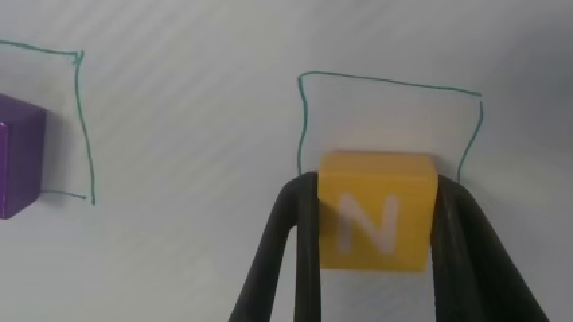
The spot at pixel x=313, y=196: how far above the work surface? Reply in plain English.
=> The spot at pixel x=313, y=196 is 0.7 in above the work surface.
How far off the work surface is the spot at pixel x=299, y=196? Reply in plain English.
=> The spot at pixel x=299, y=196 is 0.7 in above the work surface.
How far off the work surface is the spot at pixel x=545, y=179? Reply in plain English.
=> Measured up from the work surface, the spot at pixel x=545, y=179 is at 0.0 in.
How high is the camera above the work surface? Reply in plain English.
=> The lens's height over the work surface is 4.7 in.
